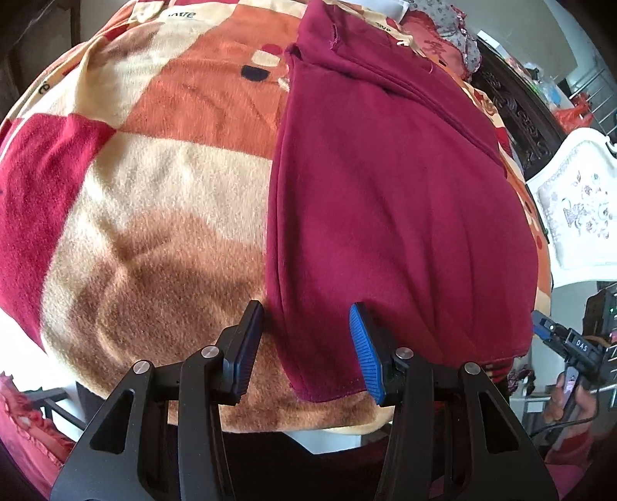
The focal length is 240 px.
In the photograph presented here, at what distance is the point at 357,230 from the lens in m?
0.150

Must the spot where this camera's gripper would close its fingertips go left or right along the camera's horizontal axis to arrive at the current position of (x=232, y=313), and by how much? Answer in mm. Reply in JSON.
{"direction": "left", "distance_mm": 38}

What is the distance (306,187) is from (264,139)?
0.054 metres

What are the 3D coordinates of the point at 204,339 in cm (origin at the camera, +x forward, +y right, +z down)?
(10.8, -5.2, 4.5)

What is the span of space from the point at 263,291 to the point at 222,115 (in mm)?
137

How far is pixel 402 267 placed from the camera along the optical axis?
6.06 inches

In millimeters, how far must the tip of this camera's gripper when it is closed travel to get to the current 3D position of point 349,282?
31

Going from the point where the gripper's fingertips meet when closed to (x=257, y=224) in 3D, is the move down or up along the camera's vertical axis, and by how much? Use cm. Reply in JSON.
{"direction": "up", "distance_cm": 5.1}

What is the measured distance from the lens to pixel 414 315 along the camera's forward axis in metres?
0.140

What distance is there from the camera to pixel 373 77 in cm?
21.5

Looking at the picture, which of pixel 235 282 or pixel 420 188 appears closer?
pixel 235 282

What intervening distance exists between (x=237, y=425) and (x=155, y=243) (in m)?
0.114

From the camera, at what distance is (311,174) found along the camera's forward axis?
152 millimetres

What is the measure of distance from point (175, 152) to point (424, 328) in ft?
0.676

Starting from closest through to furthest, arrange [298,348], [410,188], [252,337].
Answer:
[252,337]
[298,348]
[410,188]

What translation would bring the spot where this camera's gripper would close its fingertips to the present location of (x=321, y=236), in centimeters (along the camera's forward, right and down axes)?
(1.1, 1.0, -4.4)

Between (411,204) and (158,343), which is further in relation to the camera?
(411,204)

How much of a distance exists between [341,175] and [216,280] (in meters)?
0.107

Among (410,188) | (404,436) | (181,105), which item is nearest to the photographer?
(404,436)

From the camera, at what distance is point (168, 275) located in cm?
11.0

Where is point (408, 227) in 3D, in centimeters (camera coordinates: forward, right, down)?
(16.8, 7.9, -1.8)

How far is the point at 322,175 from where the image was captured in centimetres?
15.5

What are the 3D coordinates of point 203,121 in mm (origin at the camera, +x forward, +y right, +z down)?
(147, -77, -98)

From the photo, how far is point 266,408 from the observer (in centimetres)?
11.4

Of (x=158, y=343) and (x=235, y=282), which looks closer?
(x=158, y=343)

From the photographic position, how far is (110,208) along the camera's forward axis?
0.104 m

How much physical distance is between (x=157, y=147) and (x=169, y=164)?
0.020m
